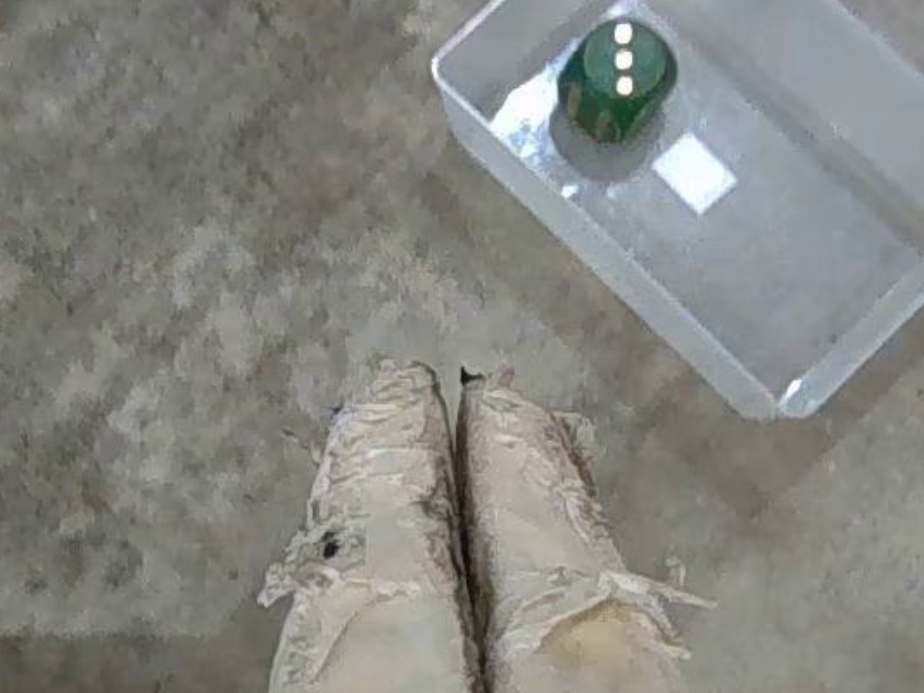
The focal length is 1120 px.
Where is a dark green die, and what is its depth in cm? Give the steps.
Position in the image: (620, 71)
Edge pixels: (577, 50), (657, 110)
Size in pixels = sqrt((657 - 577)**2 + (110 - 50)**2) = 100 px
True size ~ 5.4 cm
Distance = focal length * true size / size in pixels = 1120 * 5.4 / 100 = 60.5 cm
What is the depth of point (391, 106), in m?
0.66
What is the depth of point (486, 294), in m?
0.64
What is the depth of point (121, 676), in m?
0.63
